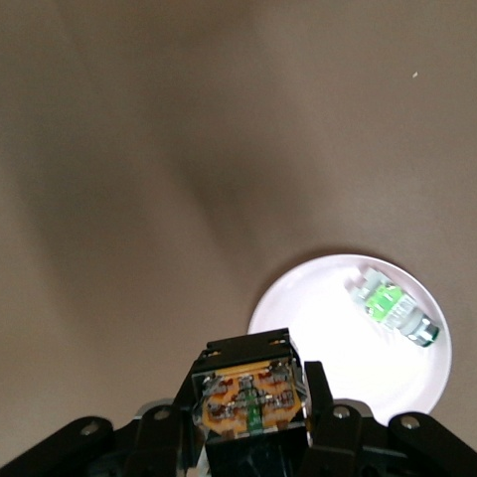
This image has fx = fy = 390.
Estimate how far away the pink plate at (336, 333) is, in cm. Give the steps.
Real span ≈ 17.7 cm
Edges: (288, 272), (443, 389)
Span in pixels = √((443 − 288)² + (389 − 272)²) = 194 px
Distance from the camera = focal length × real span ÷ span in pixels = 390 × 17.7 ÷ 194 = 35.6 cm
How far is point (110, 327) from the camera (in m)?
0.390
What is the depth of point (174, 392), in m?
0.391
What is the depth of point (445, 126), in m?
0.340
